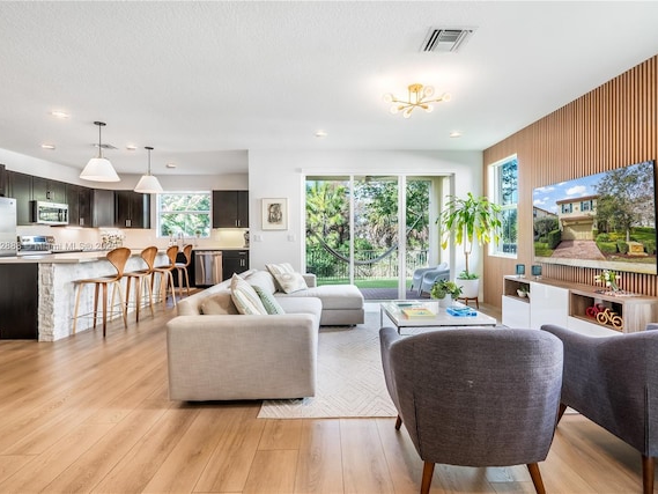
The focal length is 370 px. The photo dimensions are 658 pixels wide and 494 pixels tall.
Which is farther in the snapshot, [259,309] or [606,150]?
[606,150]

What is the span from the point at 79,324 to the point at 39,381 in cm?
174

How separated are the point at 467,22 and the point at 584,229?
2391mm

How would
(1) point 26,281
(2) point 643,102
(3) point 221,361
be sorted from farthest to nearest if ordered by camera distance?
(1) point 26,281, (2) point 643,102, (3) point 221,361

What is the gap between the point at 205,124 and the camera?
467 centimetres

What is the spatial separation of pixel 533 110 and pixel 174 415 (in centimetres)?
460

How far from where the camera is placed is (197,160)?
694 cm

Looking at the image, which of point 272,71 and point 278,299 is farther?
point 278,299

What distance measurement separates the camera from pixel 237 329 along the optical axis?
244 cm

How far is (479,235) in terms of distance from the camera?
552cm

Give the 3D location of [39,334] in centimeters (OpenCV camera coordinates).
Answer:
(-317, 96, 417)

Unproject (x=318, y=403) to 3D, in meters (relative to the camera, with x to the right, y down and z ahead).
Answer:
(-0.07, 1.06, 2.52)

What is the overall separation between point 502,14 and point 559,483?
104 inches

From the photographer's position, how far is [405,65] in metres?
3.04

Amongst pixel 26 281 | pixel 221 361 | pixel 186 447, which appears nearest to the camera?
pixel 186 447

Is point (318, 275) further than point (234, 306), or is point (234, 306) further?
point (318, 275)

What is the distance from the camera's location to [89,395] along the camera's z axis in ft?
8.90

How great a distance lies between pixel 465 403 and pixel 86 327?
4.78 m

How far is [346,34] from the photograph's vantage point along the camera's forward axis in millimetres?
2584

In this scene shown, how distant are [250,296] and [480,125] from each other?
369cm

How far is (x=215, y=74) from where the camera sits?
3237 millimetres

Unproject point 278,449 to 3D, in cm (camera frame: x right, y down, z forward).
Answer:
(-27, 107, 198)

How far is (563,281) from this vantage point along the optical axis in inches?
157
